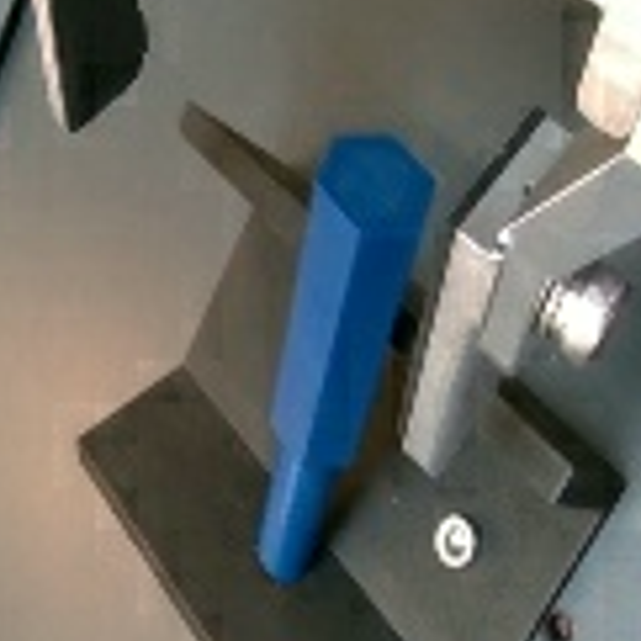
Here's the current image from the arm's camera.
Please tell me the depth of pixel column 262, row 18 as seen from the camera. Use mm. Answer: 273
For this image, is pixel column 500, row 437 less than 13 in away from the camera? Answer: yep
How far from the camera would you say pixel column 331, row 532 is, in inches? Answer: 9.0
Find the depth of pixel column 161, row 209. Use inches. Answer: 11.2
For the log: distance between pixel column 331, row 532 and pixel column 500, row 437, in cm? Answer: 7.5
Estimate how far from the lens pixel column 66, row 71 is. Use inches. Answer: 6.1
